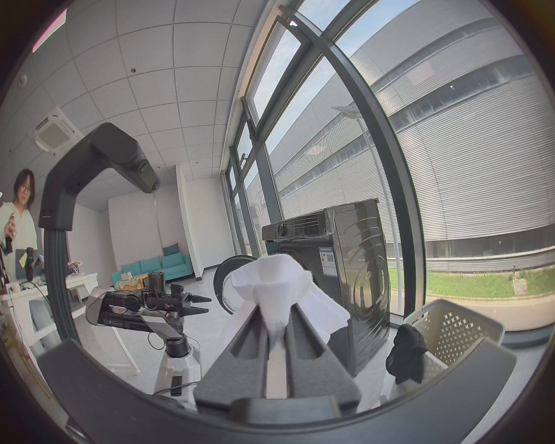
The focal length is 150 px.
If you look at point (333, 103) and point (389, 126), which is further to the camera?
point (333, 103)

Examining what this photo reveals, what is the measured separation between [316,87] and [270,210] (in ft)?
4.73

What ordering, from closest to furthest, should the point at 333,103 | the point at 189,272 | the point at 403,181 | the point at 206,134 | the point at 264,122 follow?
the point at 403,181
the point at 333,103
the point at 264,122
the point at 206,134
the point at 189,272

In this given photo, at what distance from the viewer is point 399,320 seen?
24.98 inches

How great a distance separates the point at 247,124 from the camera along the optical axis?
6.405 feet

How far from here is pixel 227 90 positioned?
1.74 meters

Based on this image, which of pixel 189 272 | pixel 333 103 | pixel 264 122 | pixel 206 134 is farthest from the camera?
pixel 189 272

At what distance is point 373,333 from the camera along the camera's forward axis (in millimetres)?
572

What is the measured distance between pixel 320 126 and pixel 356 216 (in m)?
0.89

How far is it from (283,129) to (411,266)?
5.455 feet

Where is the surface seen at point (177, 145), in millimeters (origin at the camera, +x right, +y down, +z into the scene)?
(-2091, -1616, 2559)

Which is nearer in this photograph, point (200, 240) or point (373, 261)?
point (373, 261)

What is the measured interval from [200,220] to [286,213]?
347.0 cm

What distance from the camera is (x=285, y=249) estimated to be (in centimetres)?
75.5

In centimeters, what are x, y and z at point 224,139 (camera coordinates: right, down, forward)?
(-117.7, -183.3, 295.6)

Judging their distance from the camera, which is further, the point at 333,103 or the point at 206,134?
the point at 206,134

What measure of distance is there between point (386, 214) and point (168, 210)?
16.749 feet

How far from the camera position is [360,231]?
56.9 cm

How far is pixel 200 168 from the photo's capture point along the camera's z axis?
3804 millimetres

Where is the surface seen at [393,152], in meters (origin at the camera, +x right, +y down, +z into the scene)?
(0.537, -0.325, 0.551)

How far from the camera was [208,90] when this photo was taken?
5.352ft

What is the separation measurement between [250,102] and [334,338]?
2.85 meters

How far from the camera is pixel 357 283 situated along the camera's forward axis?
53.5cm
